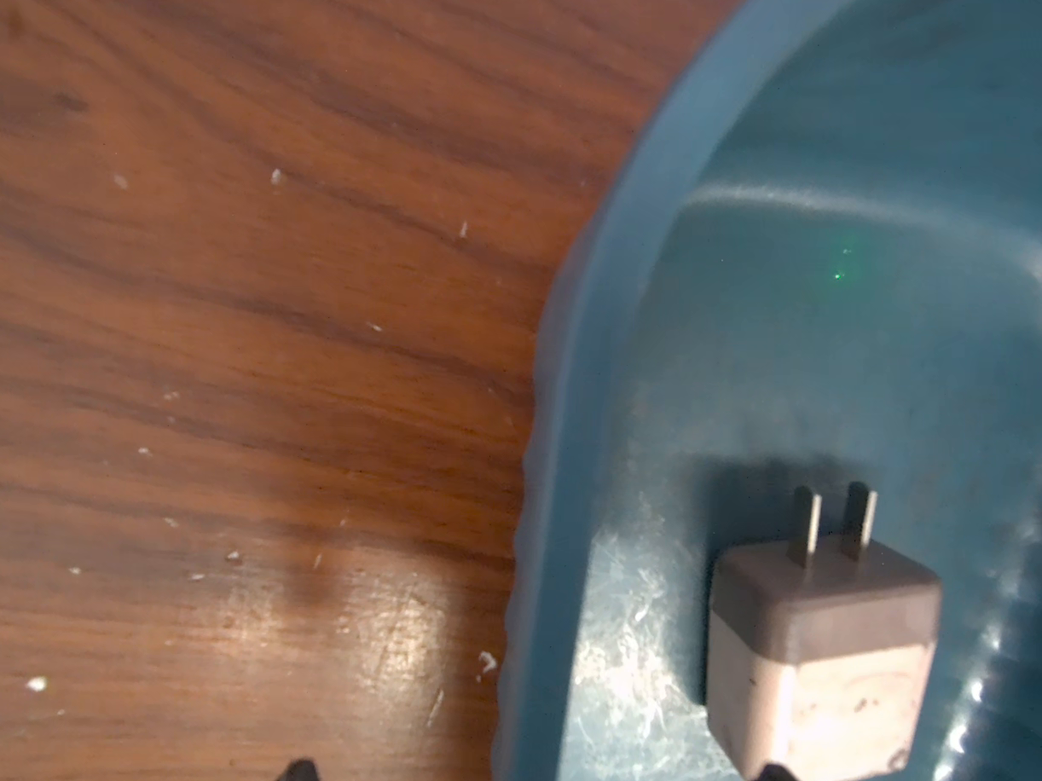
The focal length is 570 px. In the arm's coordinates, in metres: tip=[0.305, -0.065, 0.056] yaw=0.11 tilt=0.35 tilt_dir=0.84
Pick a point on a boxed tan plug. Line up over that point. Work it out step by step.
Boxed tan plug: pixel (824, 657)
Spot straight below the gripper: (488, 627)
Error right in the picture ≈ 0.058 m
Error up in the picture ≈ 0.005 m, ignoring height (the point only appears below the landing spot because of the viewpoint)
Picture right, in the arm's axes = (cos(yaw), sin(yaw)) = (cos(0.11), sin(0.11)) = (0.994, 0.110)
Picture up, in the arm's axes = (-sin(yaw), cos(yaw)) = (-0.110, 0.994)
Move = error right × picture right + error up × picture up = 0.058 × (0.994, 0.110) + 0.005 × (-0.110, 0.994) = (0.057, 0.011) m
New position = tip + move = (0.305, -0.065) + (0.057, 0.011) = (0.362, -0.054) m
Length of the move = √(0.057² + 0.011²) = 0.058 m
Lined up before moving (within 0.02 m)? 0.058 ≥ 0.02, so no
